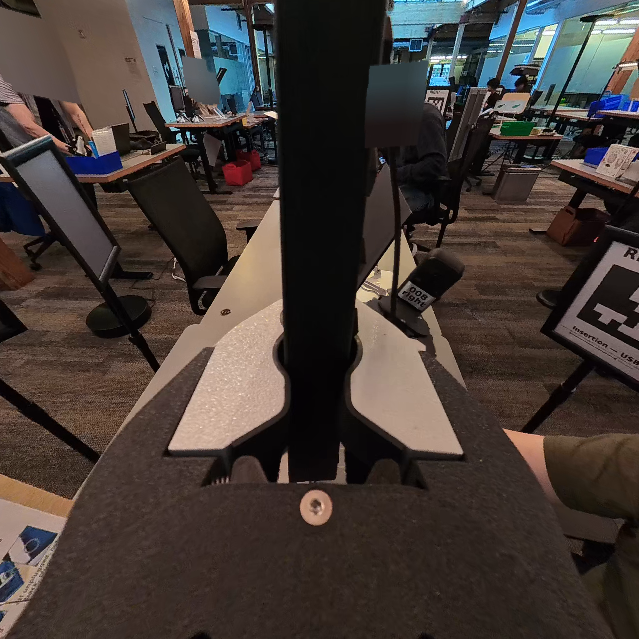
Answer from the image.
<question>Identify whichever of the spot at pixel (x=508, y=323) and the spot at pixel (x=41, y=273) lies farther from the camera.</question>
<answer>spot at pixel (x=41, y=273)</answer>
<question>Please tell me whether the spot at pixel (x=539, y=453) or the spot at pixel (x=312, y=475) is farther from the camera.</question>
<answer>spot at pixel (x=539, y=453)</answer>
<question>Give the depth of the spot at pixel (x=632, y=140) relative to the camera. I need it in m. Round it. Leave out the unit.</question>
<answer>3.6</answer>
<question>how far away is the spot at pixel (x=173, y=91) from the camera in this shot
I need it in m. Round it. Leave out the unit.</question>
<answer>3.8</answer>
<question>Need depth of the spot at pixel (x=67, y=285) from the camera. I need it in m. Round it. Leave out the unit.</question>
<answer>2.2</answer>
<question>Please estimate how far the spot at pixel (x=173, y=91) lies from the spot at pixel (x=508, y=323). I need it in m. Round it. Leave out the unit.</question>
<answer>5.0</answer>
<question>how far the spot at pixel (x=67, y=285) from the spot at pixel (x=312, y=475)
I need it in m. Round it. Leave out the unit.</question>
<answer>3.0</answer>
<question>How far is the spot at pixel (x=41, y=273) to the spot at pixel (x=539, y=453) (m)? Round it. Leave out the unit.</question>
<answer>3.5</answer>
